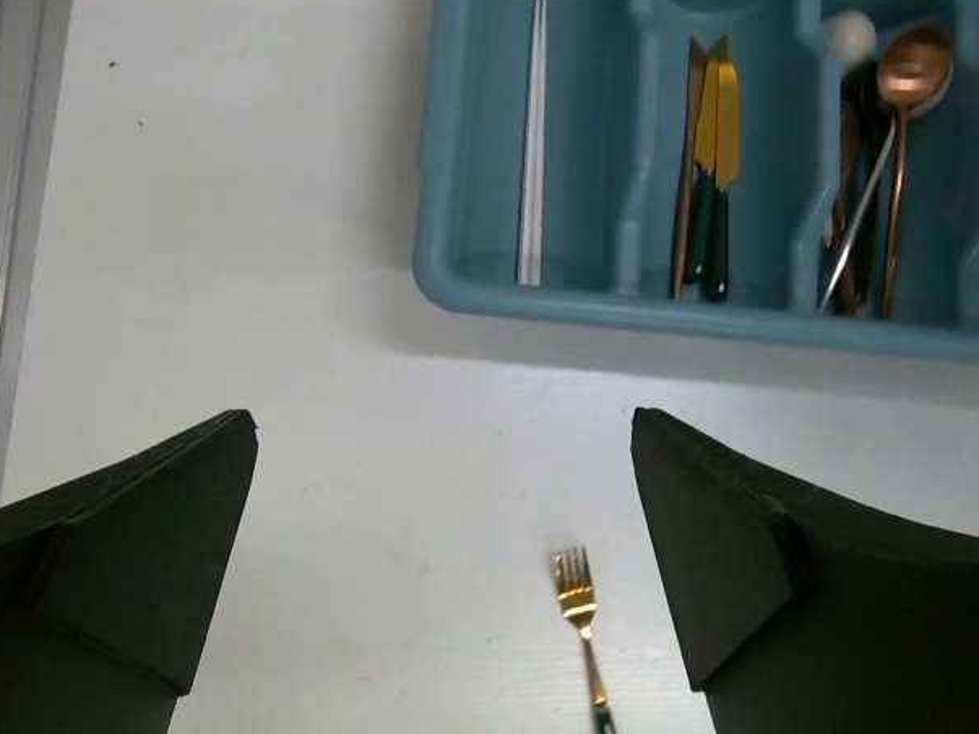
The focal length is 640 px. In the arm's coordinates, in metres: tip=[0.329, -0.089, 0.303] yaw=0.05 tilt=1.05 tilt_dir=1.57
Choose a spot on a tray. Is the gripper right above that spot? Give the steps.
Tray: pixel (627, 12)
Spot straight below the gripper: (427, 445)
Error right in the picture ≈ 0.136 m
Error up in the picture ≈ 0.290 m
Picture right, in the arm's axes = (cos(yaw), sin(yaw)) = (cos(0.05), sin(0.05)) = (0.999, 0.050)
Picture up, in the arm's axes = (-sin(yaw), cos(yaw)) = (-0.050, 0.999)
Move = error right × picture right + error up × picture up = 0.136 × (0.999, 0.050) + 0.290 × (-0.050, 0.999) = (0.121, 0.297) m
Goal = tip + move = (0.329, -0.089) + (0.121, 0.297) = (0.450, 0.208) m
Distance to move = √(0.121² + 0.297²) = 0.321 m
Lined up (within 0.02 m)? 0.321 ≥ 0.02, so no
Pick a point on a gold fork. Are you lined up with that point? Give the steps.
Gold fork: pixel (577, 596)
Spot straight below the gripper: (427, 445)
Error right in the picture ≈ 0.101 m
Error up in the picture ≈ -0.102 m
Picture right, in the arm's axes = (cos(yaw), sin(yaw)) = (cos(0.05), sin(0.05)) = (0.999, 0.050)
Picture up, in the arm's axes = (-sin(yaw), cos(yaw)) = (-0.050, 0.999)
Move = error right × picture right + error up × picture up = 0.101 × (0.999, 0.050) + (-0.102) × (-0.050, 0.999) = (0.106, -0.097) m
Goal = tip + move = (0.329, -0.089) + (0.106, -0.097) = (0.435, -0.186) m
Distance to move = √(0.106² + (-0.097)²) = 0.144 m
Lined up (within 0.02 m)? 0.144 ≥ 0.02, so no
